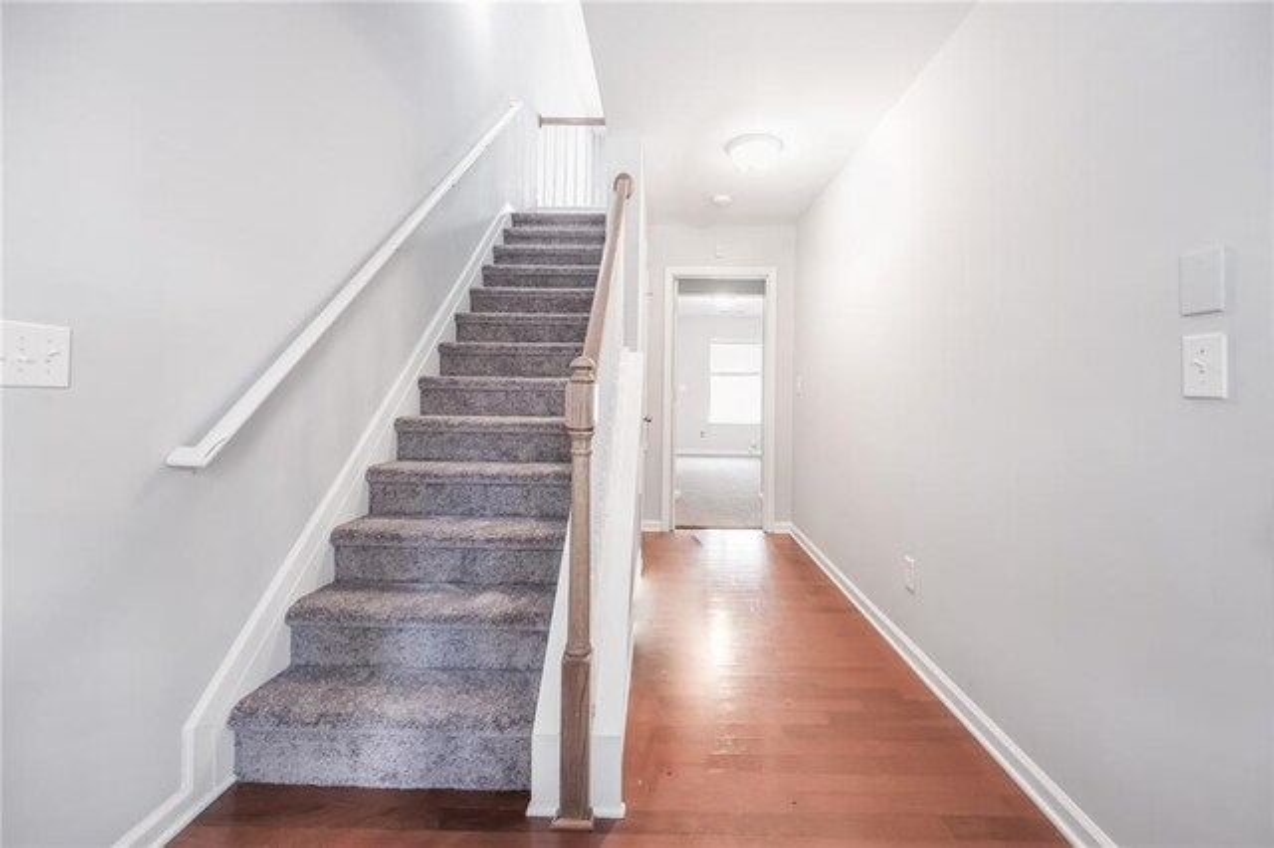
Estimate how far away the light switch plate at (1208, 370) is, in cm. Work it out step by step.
Opposite edges: (1205, 333), (1205, 399)
Physical size: about 13.3 cm
Size in pixels = 399 - 333 = 66 px
Focal length: about 540 px
Distance = focal length * physical size / size in pixels = 540 * 13.3 / 66 = 108.8 cm
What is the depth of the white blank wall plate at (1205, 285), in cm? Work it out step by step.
Opposite edges: (1202, 248), (1202, 314)
Physical size: about 13.2 cm
Size in pixels = 314 - 248 = 66 px
Distance = focal length * physical size / size in pixels = 540 * 13.2 / 66 = 108.0 cm
